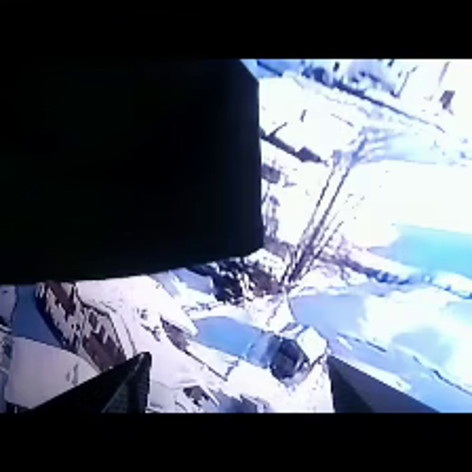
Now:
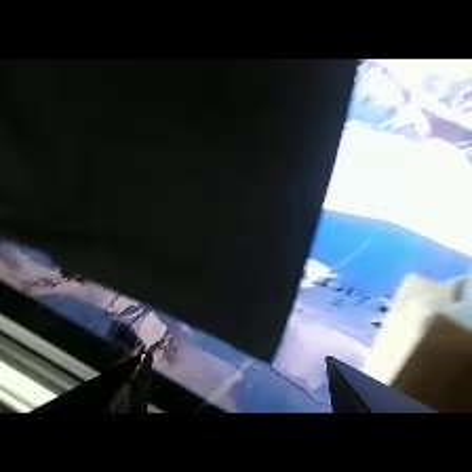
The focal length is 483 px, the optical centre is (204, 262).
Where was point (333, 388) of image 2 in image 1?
on the gripper
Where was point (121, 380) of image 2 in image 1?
on the gripper
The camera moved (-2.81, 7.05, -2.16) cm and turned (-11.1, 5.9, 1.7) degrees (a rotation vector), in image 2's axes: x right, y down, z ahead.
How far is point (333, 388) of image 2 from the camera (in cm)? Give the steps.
In image 1: it moves with the camera, so can't triangulate
Depth ≈ 15.5 cm
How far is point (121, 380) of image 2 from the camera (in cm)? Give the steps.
In image 1: it moves with the camera, so can't triangulate
Depth ≈ 13.8 cm
